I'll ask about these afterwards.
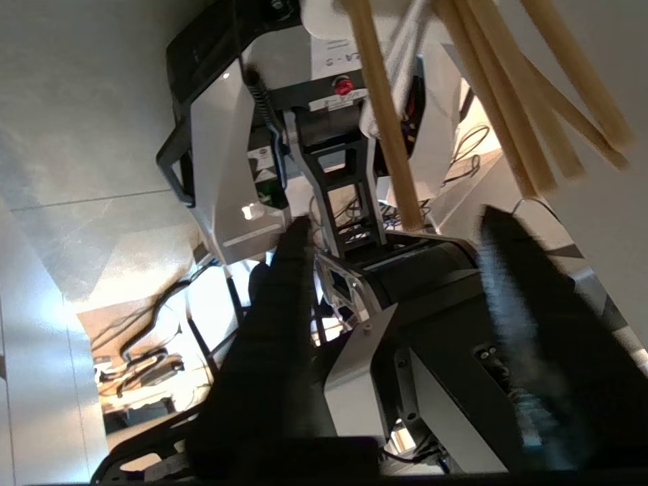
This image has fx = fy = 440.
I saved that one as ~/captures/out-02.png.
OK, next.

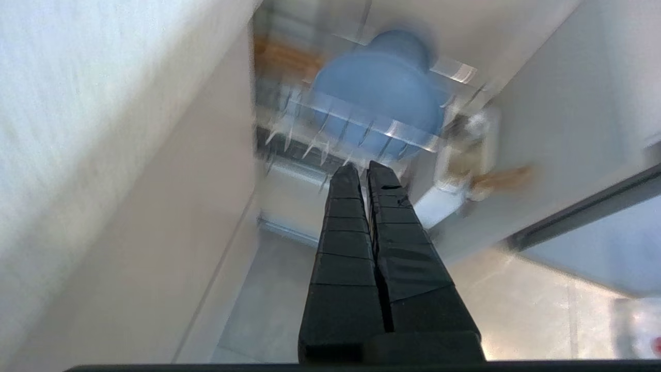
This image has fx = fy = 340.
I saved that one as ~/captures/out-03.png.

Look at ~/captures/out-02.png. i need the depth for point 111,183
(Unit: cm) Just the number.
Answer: 101.4
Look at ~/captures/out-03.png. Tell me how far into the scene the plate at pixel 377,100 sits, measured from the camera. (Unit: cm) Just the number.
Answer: 49.7
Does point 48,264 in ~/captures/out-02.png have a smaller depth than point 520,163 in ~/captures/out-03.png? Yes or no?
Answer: no
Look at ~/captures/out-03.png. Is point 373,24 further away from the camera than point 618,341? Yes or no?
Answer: no
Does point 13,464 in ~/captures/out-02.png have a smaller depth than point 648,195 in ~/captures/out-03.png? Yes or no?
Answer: yes
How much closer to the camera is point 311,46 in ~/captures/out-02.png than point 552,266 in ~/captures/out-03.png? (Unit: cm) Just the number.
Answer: 43.9
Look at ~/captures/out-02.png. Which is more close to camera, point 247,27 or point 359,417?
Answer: point 359,417
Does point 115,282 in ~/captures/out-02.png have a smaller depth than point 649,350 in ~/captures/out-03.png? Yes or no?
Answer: no
